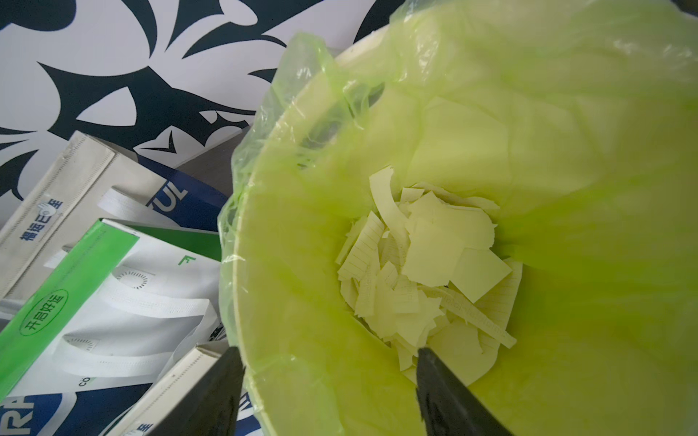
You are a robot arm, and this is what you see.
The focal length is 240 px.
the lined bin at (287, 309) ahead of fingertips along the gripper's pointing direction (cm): 5.6
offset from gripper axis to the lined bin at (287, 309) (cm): 3.3 to the left, 3.3 down
